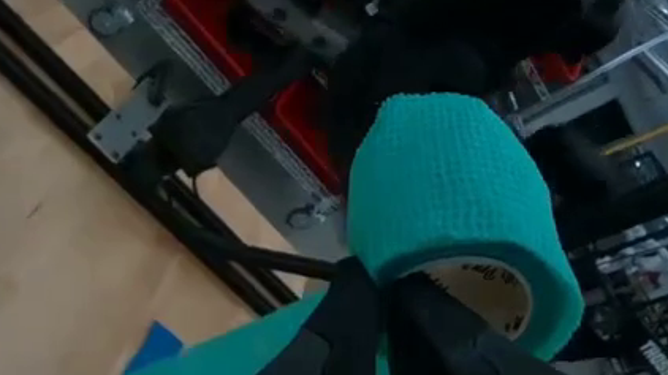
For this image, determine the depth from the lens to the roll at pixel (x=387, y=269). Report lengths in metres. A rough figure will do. About 0.09 m.
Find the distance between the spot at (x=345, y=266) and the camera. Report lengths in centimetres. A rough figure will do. About 10 cm.
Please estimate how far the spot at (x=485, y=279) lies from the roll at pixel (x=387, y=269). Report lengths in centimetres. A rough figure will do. About 2 cm.
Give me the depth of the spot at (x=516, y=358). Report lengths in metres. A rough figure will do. About 0.06 m.
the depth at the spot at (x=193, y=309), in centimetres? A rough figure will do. About 69 cm.
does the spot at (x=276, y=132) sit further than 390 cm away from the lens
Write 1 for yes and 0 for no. 0
